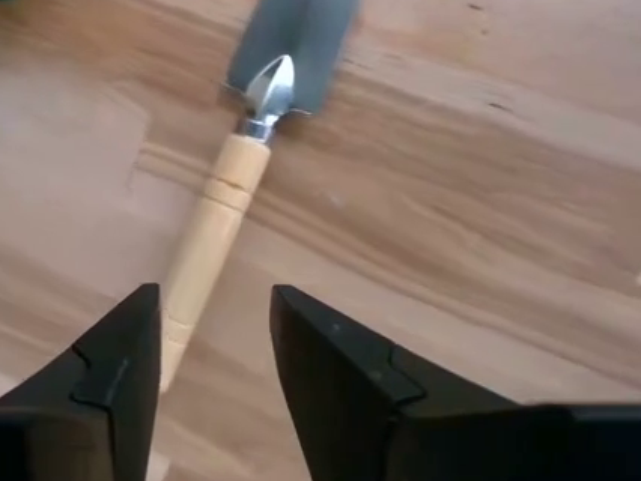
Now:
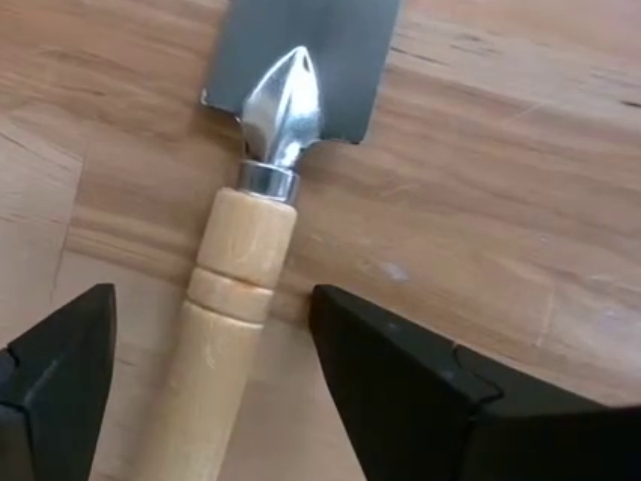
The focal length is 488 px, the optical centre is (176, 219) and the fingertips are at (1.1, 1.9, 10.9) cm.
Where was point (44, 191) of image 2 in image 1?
[127, 130]
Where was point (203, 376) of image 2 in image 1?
[204, 240]
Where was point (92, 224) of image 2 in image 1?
[151, 152]
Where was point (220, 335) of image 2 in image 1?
[217, 214]
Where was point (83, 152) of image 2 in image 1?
[152, 109]
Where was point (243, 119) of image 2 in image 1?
[246, 94]
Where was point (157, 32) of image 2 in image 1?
[203, 40]
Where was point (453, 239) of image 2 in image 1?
[375, 183]
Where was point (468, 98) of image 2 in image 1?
[388, 93]
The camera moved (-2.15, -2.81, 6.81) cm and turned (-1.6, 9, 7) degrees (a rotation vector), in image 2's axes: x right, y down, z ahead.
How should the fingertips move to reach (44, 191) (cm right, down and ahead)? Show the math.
Same point in image 1: (127, 130)
Lens distortion: small
Corrected for the turn = (127, 130) rotated by (1.6, -9, -7) degrees = (35, 125)
Shift in y = 125 - 191 = -66 px
Pixels from centre = 125 - 219 = -94 px
Depth = (focal length * move down - pixels from centre * move ahead) / shift = (488 * (-2.81) - (-94) * 6.81) / (-66) = (-1371.28 - (-640.14)) / (-66) = -731.14 / (-66) = 11.1 cm
Right of the camera = (x - centre x) * depth / focal length = (44 - 176) * 11.1 / 488 = -3.0 cm
Down from the camera = (y - centre y) * depth / focal length = (191 - 219) * 11.1 / 488 = -0.6 cm
From the fingertips = (right, down, depth) - fingertips = (-3.0, -0.6, 11.1) - (1.1, 1.9, 10.9) = (-4.1, -2.5, 0.2) cm
Between the fingers? no
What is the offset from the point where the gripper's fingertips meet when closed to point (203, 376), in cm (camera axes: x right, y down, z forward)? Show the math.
Same point in image 1: (204, 240)
Lens distortion: small
Corrected for the turn = (204, 240) rotated by (1.6, -9, -7) degrees = (129, 228)
Shift in y = 228 - 376 = -148 px
Pixels from centre = 228 - 219 = 9 px
Depth = (focal length * move down - pixels from centre * move ahead) / shift = (488 * (-2.81) - 9 * 6.81) / (-148) = (-1371.28 - 61.29) / (-148) = -1432.57 / (-148) = 9.7 cm
Right of the camera = (x - centre x) * depth / focal length = (203 - 176) * 9.7 / 488 = 0.5 cm
Down from the camera = (y - centre y) * depth / focal length = (376 - 219) * 9.7 / 488 = 3.1 cm
From the fingertips = (right, down, depth) - fingertips = (0.5, 3.1, 9.7) - (1.1, 1.9, 10.9) = (-0.6, 1.2, -1.2) cm
Between the fingers? yes
